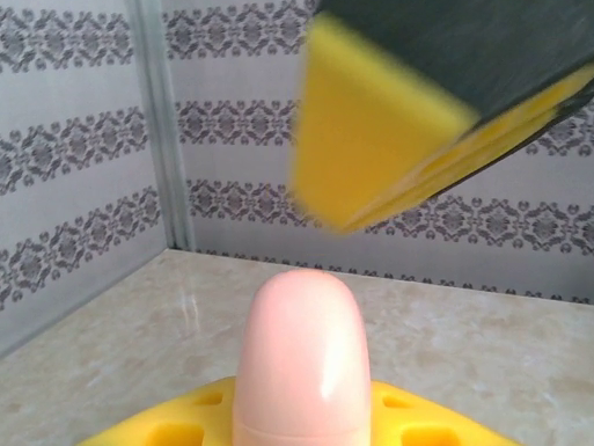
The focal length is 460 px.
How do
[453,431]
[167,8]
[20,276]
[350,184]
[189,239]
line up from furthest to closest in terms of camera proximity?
1. [189,239]
2. [167,8]
3. [20,276]
4. [350,184]
5. [453,431]

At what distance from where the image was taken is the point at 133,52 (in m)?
0.718

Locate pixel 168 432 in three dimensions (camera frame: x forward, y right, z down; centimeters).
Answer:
(6.9, -2.0, 3.3)

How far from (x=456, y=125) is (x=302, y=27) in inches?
24.61

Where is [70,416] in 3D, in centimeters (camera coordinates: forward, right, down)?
(42.2, -21.5, 18.3)

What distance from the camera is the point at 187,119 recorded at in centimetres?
76.4

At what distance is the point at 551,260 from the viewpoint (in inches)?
24.37

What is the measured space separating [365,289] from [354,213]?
0.544 meters

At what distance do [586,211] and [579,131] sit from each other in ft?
0.343

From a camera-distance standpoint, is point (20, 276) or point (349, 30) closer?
point (349, 30)

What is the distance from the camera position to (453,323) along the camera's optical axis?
1.749ft

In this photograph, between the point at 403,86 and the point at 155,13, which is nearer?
the point at 403,86

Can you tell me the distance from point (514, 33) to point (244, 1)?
2.172ft

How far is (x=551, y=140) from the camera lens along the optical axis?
1.871ft

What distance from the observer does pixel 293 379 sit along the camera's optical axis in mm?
59

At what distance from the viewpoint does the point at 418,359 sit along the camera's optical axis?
47.6 cm

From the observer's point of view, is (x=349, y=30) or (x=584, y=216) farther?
(x=584, y=216)

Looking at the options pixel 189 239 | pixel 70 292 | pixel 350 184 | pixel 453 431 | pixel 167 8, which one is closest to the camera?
pixel 453 431

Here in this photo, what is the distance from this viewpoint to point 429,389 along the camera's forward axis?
17.05 inches

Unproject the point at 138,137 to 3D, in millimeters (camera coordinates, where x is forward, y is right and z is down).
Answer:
(745, -258, -139)

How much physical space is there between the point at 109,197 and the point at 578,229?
66.8 centimetres

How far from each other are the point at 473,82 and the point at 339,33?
2.4cm

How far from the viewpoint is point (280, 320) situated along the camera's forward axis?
2.58 inches
